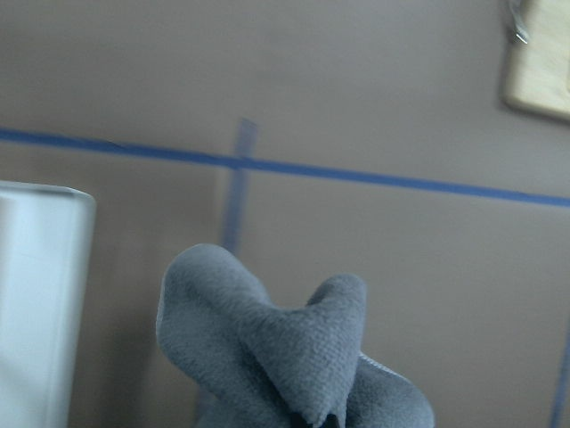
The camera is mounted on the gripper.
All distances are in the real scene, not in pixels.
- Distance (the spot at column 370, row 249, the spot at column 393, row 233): 2.5 cm
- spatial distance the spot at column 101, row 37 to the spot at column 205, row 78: 7.5 cm
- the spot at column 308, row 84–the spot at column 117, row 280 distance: 21.2 cm
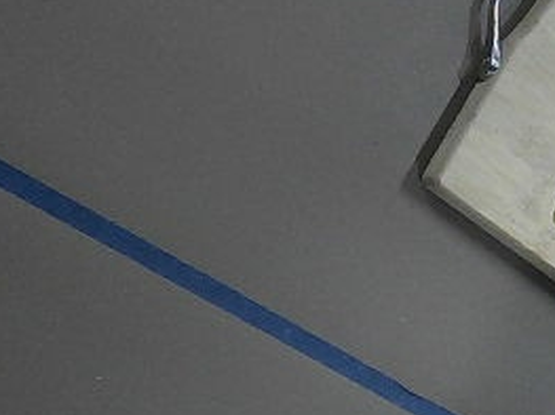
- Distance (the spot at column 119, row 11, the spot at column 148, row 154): 6.0 cm
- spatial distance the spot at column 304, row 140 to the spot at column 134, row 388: 13.0 cm
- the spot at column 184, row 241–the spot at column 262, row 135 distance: 5.7 cm
